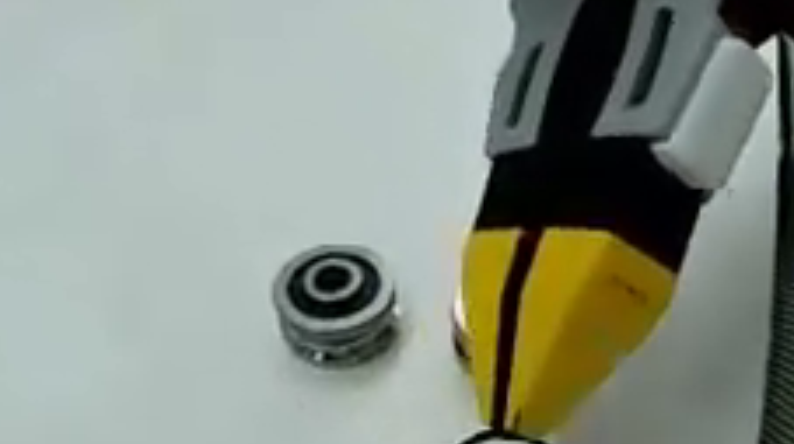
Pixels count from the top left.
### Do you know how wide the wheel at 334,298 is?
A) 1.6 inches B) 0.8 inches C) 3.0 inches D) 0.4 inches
A)

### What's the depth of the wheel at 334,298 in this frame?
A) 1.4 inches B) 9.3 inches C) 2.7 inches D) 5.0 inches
B)

